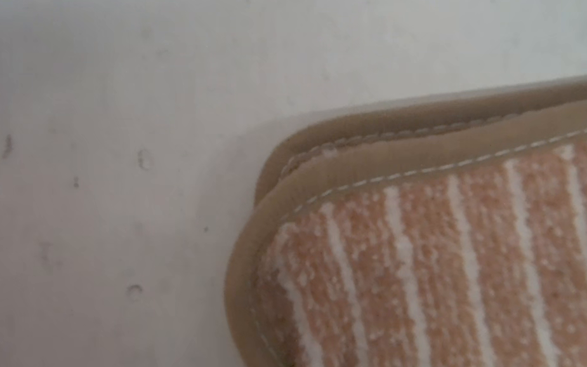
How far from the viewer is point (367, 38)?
0.110 metres

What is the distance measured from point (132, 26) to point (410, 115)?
0.074m

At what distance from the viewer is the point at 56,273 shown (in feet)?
0.333

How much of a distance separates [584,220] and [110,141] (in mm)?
112

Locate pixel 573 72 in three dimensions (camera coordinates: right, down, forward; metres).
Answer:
(0.068, -0.026, 0.112)

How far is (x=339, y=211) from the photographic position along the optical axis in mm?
100

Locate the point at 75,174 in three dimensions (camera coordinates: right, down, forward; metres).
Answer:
(-0.055, -0.002, 0.103)

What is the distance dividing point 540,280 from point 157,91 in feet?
0.319

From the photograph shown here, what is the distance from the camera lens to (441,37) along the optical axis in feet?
0.363

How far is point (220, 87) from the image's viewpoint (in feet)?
0.349

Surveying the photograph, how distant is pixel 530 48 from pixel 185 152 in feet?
0.294

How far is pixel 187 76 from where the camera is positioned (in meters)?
0.106

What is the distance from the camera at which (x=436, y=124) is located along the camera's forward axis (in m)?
0.108

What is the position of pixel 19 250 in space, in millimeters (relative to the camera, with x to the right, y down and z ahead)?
(-69, 16, 101)

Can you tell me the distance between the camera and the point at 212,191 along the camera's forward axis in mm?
105

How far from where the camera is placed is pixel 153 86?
0.345ft

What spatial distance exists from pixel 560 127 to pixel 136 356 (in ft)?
0.367
